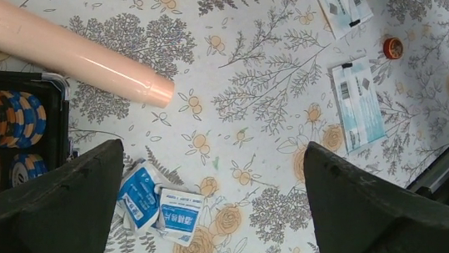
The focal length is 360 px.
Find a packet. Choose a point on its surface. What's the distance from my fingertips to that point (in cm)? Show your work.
Where the fingertips would meet: at (210, 147), depth ≈ 14.9 cm
Packet: at (181, 203), depth ≈ 31.6 cm
Forward = object depth − fingertip depth = 31.6 − 14.9 = 16.7 cm
Right of the fingertips ≈ -2.8 cm
Down from the fingertips ≈ 7.0 cm
Straight-line distance = √(forward² + right² + down²) = √(16.7² + (-2.8)² + 7.0²) = 18.3 cm
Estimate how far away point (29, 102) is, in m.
0.248
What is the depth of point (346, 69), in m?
0.400
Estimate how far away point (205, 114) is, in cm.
33.6
